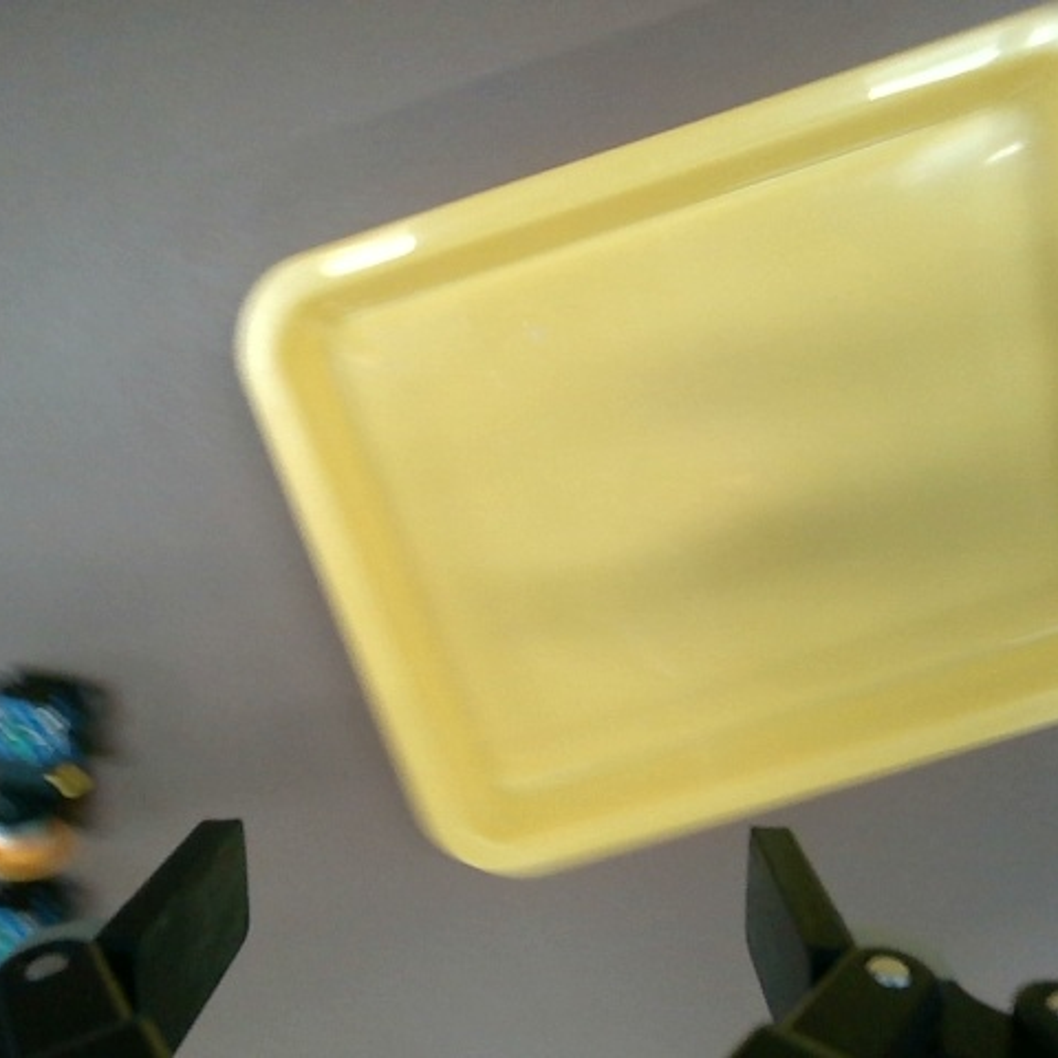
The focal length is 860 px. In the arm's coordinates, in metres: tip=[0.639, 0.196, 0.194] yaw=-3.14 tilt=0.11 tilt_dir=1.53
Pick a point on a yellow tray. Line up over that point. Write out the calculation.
Yellow tray: at (743, 461)
Spot straight below the gripper: (532, 570)
Error right in the image ≈ 0.086 m
Error up in the image ≈ 0.045 m
Image right, in the arm's axes = (cos(yaw), sin(yaw)) = (cos(-3.14), sin(-3.14)) = (-1.000, -0.002)
Image up, in the arm's axes = (-sin(yaw), cos(yaw)) = (0.002, -1.000)
Move = error right × image right + error up × image up = 0.086 × (-1.000, -0.002) + 0.045 × (0.002, -1.000) = (-0.086, -0.045) m
New position = tip + move = (0.639, 0.196) + (-0.086, -0.045) = (0.553, 0.151) m
Length of the move = √((-0.086)² + (-0.045)²) = 0.097 m
Already lined up (within 0.02 m)? 0.097 ≥ 0.02, so no
